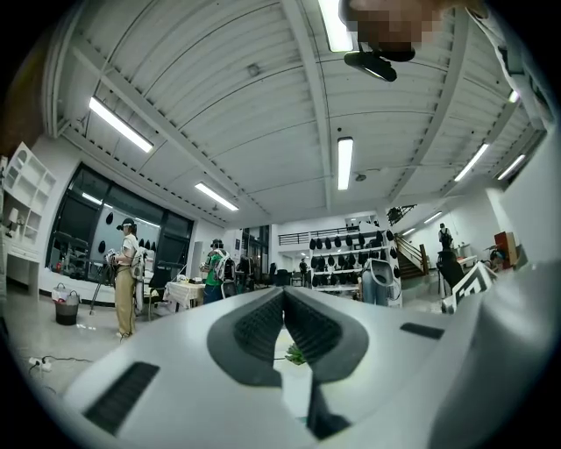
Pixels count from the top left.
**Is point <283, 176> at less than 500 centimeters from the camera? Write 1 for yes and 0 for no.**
1

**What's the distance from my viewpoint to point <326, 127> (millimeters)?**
Roughly 1423 millimeters

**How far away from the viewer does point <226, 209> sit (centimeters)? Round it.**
Roughly 373 centimeters

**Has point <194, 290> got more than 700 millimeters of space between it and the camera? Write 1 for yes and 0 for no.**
1

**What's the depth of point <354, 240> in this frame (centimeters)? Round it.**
Roughly 281 centimeters

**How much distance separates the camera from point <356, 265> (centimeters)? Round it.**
Roughly 266 centimeters

